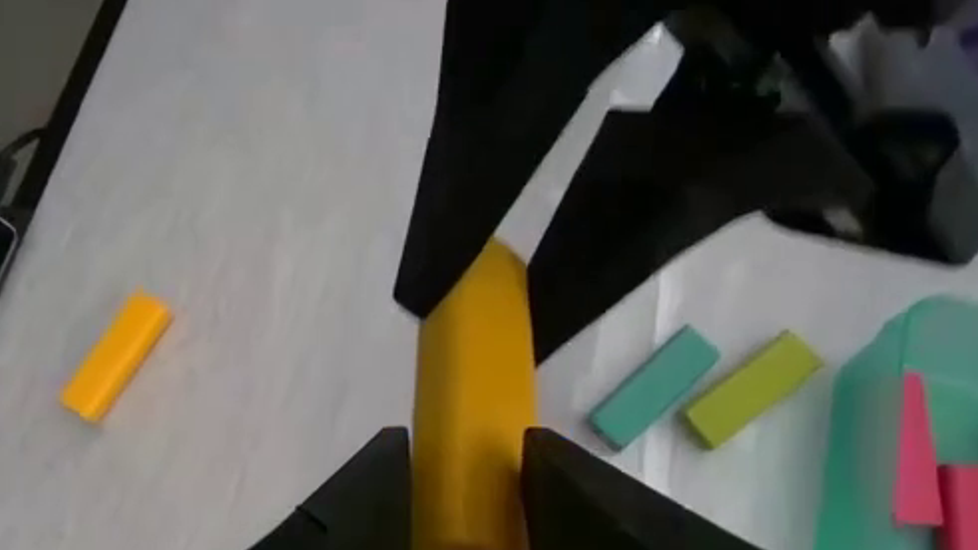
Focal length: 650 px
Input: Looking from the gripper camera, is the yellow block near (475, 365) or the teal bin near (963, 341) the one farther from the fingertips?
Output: teal bin
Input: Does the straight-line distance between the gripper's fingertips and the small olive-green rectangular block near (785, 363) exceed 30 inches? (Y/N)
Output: N
